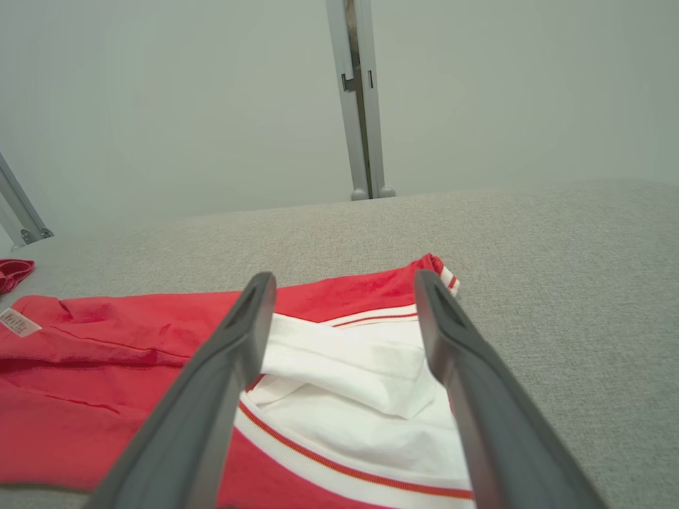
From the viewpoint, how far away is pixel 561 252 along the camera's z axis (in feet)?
1.06

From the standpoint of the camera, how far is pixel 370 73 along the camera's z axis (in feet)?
2.44

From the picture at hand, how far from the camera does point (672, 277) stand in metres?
0.28

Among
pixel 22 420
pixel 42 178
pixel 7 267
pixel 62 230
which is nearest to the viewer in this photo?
pixel 22 420

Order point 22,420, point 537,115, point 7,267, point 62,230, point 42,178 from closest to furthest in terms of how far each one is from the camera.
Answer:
point 22,420 → point 7,267 → point 537,115 → point 42,178 → point 62,230

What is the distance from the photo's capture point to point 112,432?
226 millimetres

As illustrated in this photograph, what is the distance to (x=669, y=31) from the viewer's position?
629mm

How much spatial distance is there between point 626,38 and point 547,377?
2.526 feet

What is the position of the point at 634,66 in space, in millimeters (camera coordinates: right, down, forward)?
(579, -369, 668)

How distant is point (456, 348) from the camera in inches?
3.16

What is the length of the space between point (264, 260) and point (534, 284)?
262mm

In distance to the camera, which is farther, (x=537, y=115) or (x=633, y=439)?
(x=537, y=115)

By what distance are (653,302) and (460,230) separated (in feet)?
0.57

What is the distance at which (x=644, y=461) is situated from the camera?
0.18 meters

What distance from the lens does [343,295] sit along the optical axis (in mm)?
285

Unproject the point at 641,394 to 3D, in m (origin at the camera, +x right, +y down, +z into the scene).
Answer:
(0.180, 0.083, 0.205)

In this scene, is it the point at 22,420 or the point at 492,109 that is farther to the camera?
the point at 492,109

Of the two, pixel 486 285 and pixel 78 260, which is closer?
pixel 486 285

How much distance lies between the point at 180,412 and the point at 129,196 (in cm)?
108.2

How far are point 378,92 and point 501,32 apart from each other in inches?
10.20

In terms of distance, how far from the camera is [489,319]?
0.27 meters

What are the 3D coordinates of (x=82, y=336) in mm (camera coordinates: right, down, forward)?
(-216, 69, 284)

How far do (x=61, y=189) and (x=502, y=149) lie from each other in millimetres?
1186
